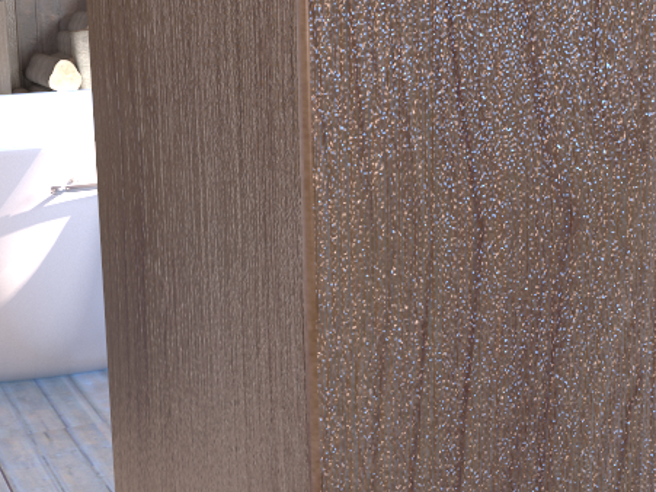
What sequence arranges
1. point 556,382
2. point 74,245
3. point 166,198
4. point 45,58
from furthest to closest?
point 45,58 > point 74,245 > point 166,198 > point 556,382

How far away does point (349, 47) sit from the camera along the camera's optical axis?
35 centimetres

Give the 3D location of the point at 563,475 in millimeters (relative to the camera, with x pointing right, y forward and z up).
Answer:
(73, 405, -71)

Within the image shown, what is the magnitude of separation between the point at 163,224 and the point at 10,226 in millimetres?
2712

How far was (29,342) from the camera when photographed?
3281 mm

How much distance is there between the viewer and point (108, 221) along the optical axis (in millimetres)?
574

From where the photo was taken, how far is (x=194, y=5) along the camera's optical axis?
1.39 feet

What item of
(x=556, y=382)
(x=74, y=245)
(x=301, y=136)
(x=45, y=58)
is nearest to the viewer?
(x=301, y=136)

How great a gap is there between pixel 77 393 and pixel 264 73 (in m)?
3.02

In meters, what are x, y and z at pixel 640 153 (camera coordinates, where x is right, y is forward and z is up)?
(0.09, 0.39, 0.03)

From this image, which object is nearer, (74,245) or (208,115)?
(208,115)

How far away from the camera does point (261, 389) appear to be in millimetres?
404

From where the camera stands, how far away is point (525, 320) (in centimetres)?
39

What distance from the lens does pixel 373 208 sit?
1.18 feet

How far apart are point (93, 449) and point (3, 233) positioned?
1.90 ft

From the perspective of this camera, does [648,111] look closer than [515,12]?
No

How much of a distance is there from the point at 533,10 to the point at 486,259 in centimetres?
7

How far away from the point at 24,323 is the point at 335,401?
2.98m

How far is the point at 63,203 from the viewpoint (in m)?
3.13

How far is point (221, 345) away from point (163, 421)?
96 mm

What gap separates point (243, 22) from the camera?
38 centimetres

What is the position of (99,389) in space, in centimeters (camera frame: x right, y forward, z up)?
(-59, 332, -37)

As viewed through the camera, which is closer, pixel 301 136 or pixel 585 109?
pixel 301 136
